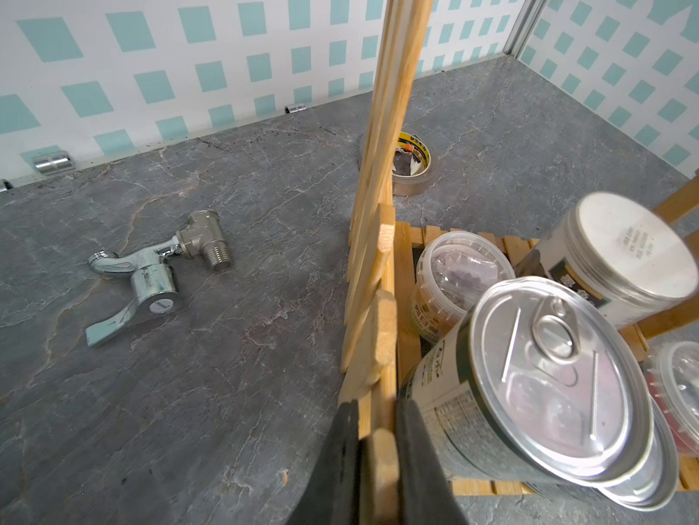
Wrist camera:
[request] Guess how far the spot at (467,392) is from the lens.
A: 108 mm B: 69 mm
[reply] A
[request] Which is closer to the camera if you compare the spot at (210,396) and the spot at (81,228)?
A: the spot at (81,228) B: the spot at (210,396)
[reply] B
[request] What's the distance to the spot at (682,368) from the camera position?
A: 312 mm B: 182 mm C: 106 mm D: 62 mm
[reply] B
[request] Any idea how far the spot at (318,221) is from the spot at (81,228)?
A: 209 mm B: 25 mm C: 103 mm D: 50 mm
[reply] A
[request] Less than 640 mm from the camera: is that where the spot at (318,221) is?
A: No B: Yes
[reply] B
